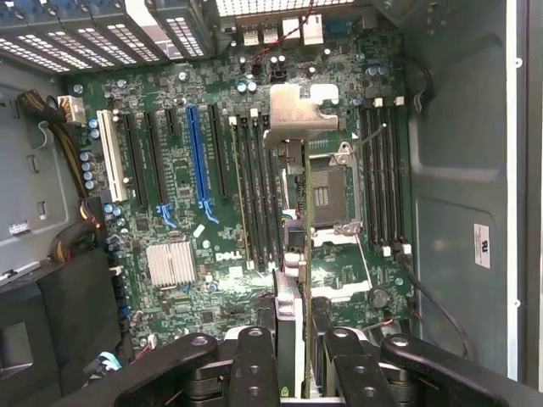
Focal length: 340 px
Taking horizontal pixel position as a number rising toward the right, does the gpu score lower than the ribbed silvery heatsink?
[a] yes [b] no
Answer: [b] no
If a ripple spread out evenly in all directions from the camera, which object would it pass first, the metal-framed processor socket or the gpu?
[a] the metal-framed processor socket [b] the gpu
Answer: [b] the gpu
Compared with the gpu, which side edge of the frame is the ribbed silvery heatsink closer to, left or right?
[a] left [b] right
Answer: [a] left
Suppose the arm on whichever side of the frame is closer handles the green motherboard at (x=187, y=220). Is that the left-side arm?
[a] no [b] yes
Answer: [b] yes
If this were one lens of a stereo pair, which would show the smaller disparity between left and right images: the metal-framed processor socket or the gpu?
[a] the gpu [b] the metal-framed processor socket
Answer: [b] the metal-framed processor socket
